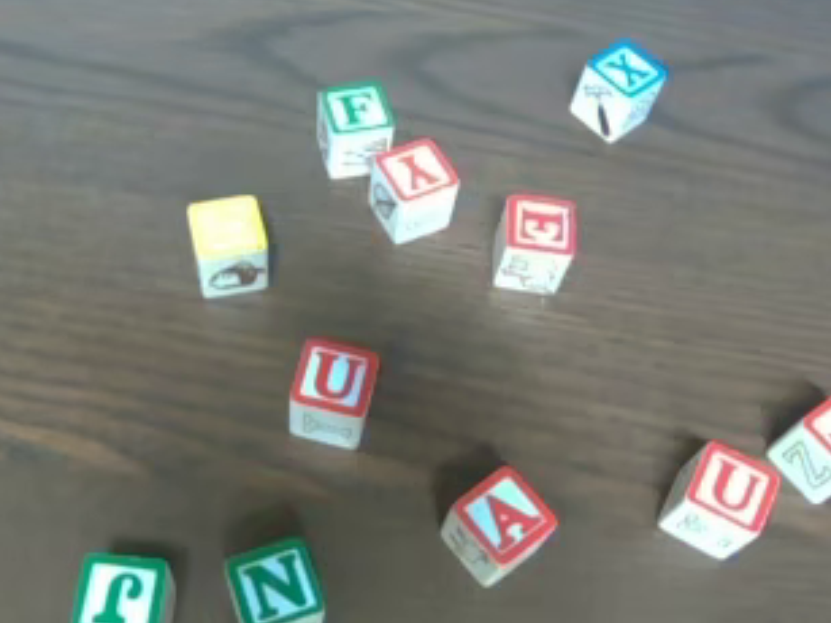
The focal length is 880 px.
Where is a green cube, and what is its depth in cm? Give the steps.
Location: (125, 591)
Edge pixels: (77, 600), (171, 612)
Size in the image = sqrt((171 - 77)^2 + (612 - 600)^2) = 95 px
Actual size ≈ 3.3 cm
Depth = focal length * actual size / size in the image = 880 * 3.3 / 95 = 30.6 cm
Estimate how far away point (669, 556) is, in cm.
35.4
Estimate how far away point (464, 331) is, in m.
0.395
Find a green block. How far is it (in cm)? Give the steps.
Location: (269, 575)
Edge pixels: (236, 607), (318, 579)
Size in the image = sqrt((318 - 236)^2 + (607 - 579)^2) = 87 px
Actual size ≈ 3.0 cm
Depth = focal length * actual size / size in the image = 880 * 3.0 / 87 = 30.3 cm
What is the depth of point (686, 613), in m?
0.344
